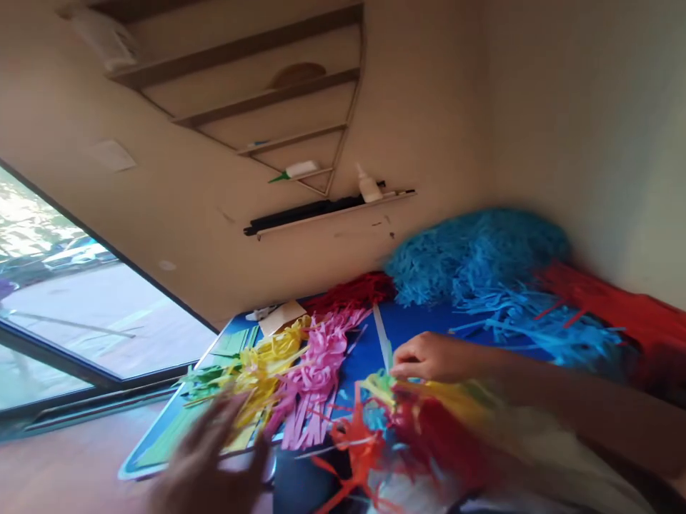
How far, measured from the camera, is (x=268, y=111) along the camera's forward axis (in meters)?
0.652

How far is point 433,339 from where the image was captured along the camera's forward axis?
262 millimetres

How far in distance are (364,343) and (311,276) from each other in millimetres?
581

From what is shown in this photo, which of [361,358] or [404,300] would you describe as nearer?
[361,358]

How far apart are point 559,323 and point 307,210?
0.761 metres

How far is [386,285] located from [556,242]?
0.540m

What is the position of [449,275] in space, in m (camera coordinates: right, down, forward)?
(0.336, 0.079, 0.667)

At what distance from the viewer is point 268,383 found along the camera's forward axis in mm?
575

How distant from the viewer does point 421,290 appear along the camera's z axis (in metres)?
0.686

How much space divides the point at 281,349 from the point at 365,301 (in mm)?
311

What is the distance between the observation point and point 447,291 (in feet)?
2.176

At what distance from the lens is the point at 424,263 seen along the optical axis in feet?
2.276

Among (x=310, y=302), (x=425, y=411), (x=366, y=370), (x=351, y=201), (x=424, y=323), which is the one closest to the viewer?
(x=425, y=411)

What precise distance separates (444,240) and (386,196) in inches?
10.57

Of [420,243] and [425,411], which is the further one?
[420,243]

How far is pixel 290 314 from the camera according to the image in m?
0.856

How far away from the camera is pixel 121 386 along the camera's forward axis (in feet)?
4.998

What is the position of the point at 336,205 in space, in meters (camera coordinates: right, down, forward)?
(-0.017, -0.214, 0.717)

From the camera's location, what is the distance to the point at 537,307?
470 mm

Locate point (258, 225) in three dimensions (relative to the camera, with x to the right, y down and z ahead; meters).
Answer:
(-0.264, -0.135, 0.777)

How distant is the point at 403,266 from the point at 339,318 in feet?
1.032

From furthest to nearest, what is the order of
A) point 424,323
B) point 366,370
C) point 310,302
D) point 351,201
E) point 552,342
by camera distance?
point 310,302 > point 351,201 > point 424,323 > point 366,370 > point 552,342

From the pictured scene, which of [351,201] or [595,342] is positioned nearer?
[595,342]
